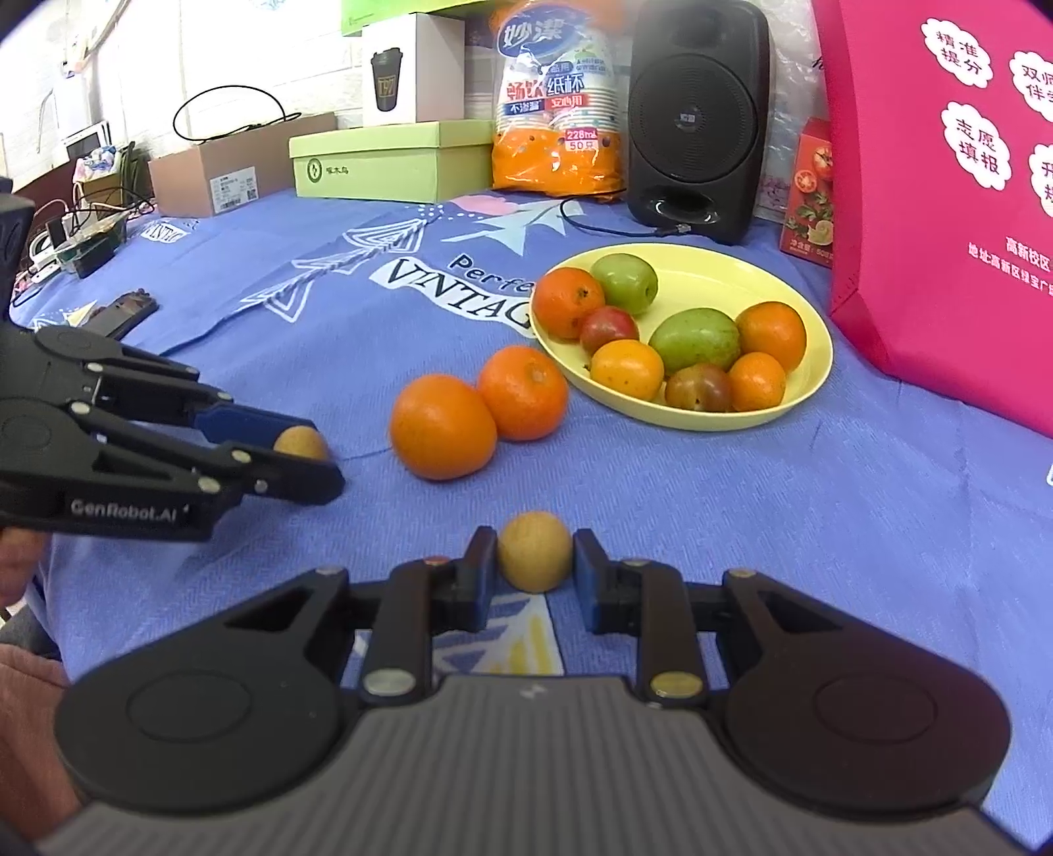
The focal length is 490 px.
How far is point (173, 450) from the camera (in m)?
0.123
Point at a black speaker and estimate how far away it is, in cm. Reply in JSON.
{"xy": [699, 90], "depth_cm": 32.8}
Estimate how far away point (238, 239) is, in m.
0.467
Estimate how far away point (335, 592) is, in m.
0.079
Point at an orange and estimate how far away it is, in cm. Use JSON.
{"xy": [520, 384], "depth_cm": 20.1}
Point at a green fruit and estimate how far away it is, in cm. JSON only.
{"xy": [692, 337], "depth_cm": 23.3}
